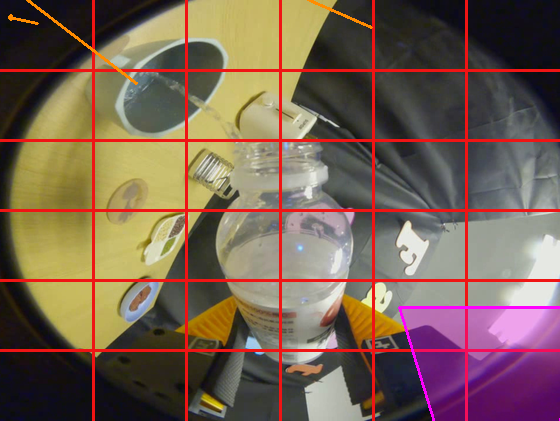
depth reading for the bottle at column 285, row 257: 7.5 centimeters.
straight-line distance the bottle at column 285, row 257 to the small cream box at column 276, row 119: 38.8 centimeters.
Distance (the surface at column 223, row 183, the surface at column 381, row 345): 41.6 centimeters.
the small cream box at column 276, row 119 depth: 37.4 centimeters.
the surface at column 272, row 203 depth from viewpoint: 7.8 centimeters.
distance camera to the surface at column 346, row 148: 92.2 centimeters.
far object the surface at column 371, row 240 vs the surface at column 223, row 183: The surface at column 371, row 240.
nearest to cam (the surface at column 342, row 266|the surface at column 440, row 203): The surface at column 342, row 266.
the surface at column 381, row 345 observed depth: 5.4 centimeters.
